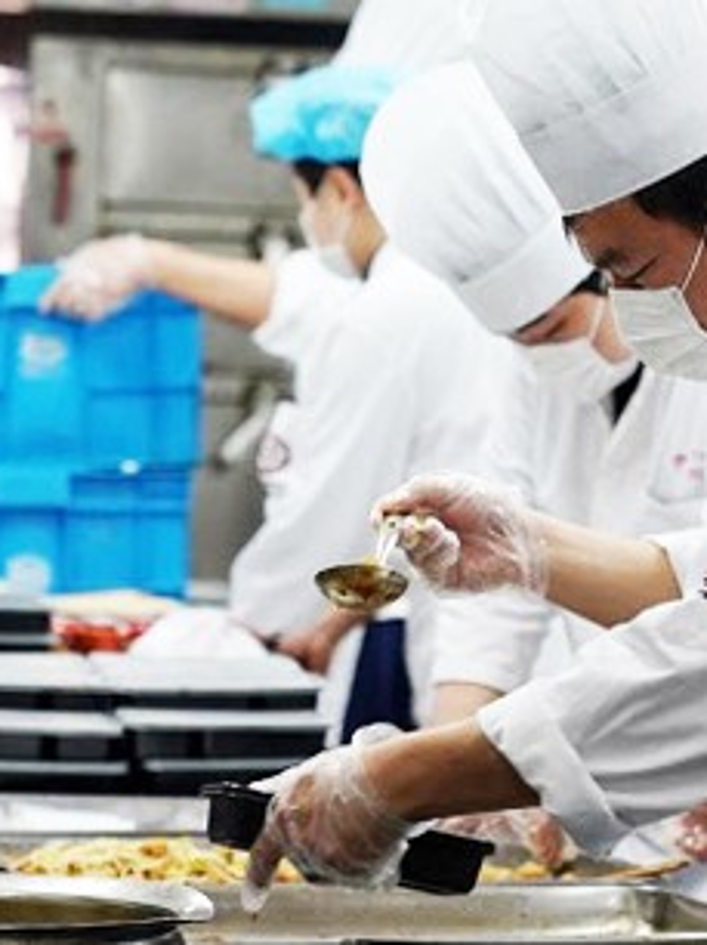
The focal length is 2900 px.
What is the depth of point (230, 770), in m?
3.79
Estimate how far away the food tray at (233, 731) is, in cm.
378.5
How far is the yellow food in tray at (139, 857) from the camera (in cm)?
302.9
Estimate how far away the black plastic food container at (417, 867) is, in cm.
252.5
